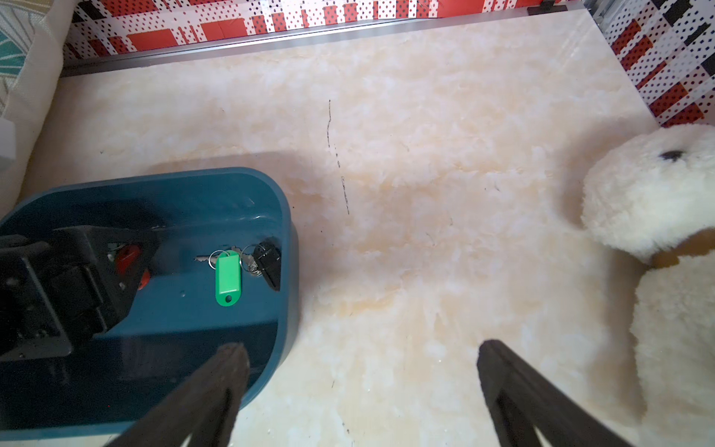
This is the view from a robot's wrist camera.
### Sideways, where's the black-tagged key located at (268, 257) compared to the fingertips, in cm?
About 8.9 cm to the left.

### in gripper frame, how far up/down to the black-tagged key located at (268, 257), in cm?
Move the gripper 5.0 cm down.

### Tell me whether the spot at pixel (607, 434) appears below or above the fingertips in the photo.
The spot at pixel (607, 434) appears below the fingertips in the photo.

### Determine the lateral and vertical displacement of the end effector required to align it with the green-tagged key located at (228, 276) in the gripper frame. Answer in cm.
Move the gripper 12.6 cm to the left and 6.3 cm down.

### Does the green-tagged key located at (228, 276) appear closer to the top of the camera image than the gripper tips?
Yes.

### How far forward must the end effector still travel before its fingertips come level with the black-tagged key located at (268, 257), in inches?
Still 5.4 in.

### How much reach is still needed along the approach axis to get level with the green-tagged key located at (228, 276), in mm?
About 126 mm along the axis.

